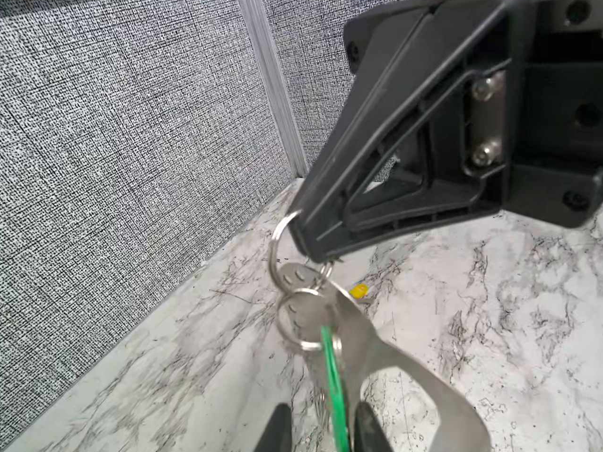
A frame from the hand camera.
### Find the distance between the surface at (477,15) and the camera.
~3.4 inches

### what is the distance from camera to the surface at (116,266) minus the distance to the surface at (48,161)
~3.3 inches

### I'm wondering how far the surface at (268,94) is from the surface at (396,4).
~29.3 inches

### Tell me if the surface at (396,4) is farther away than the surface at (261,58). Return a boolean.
False

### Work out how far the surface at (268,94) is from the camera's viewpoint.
~32.3 inches

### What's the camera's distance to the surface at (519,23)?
~3.4 inches

